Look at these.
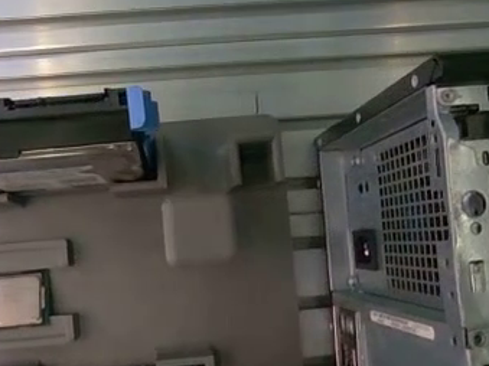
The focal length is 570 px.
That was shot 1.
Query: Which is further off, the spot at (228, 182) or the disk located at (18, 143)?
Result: the spot at (228, 182)
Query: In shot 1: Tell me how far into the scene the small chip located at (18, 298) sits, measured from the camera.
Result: 13.3 inches
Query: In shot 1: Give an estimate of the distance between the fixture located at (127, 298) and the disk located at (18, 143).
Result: 6.6 inches
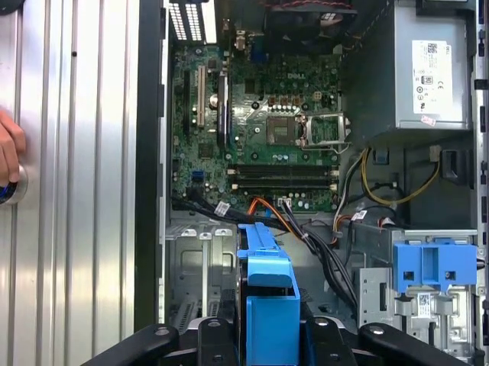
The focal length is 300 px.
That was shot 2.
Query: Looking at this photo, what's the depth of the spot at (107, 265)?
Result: 17.6 inches
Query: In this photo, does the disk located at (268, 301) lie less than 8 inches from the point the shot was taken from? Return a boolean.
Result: true
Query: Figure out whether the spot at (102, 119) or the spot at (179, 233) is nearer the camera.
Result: the spot at (179, 233)
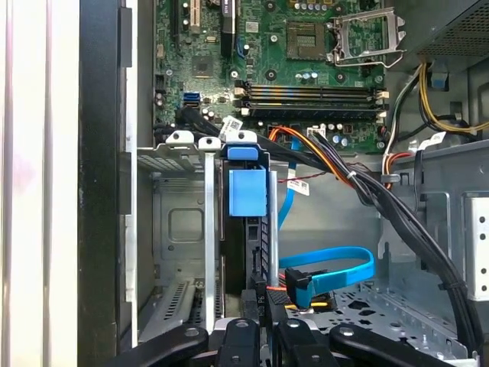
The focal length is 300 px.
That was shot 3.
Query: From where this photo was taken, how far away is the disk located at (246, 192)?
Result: 6.7 inches
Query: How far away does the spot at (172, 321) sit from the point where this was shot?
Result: 8.1 inches
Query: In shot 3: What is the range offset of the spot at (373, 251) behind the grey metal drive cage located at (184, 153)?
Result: 5.7 inches
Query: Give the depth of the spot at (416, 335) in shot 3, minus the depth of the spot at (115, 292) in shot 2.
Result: -8.9 inches
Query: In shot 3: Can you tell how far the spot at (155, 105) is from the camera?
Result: 12.0 inches
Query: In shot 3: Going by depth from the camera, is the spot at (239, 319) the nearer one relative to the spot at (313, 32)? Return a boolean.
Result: true
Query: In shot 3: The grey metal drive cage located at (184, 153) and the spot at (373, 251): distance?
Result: 9.9 inches
